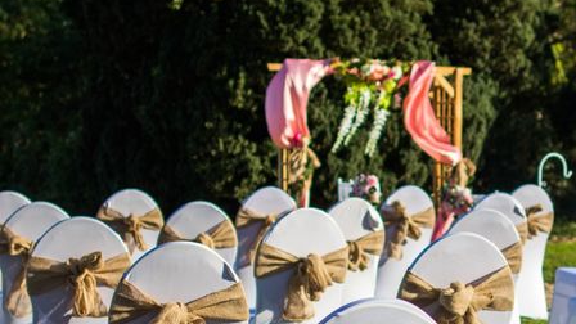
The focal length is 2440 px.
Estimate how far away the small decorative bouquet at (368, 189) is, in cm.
2048.4
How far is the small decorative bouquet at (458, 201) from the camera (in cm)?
2093.7
